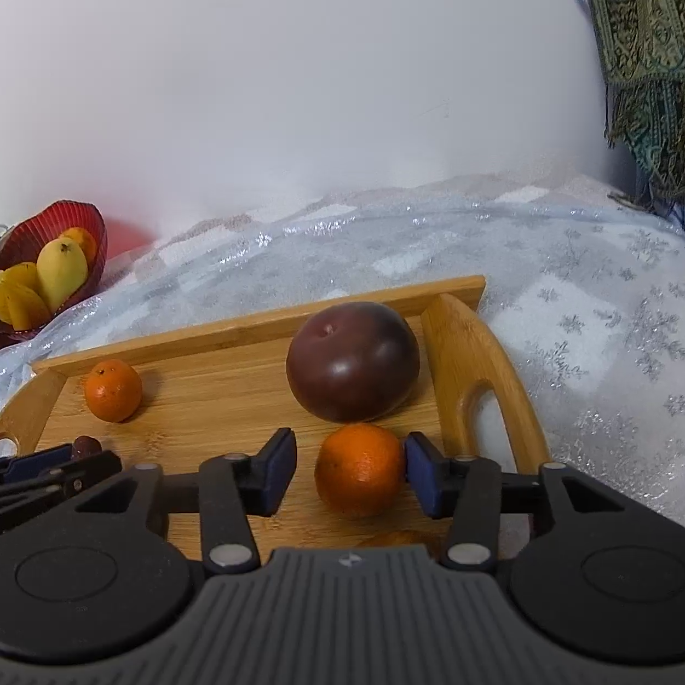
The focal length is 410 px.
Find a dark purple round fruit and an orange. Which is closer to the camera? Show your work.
Dark purple round fruit: at (355, 357), depth ≈ 18.1 cm
Orange: at (361, 460), depth ≈ 15.3 cm
Compare the depths: 15.3 < 18.1
Closer: orange
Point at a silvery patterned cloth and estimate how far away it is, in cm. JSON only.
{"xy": [662, 386], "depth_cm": 18.4}
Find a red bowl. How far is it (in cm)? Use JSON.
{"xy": [29, 236], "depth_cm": 46.9}
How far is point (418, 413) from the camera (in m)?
0.202
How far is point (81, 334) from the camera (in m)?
0.356
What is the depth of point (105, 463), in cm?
19.1
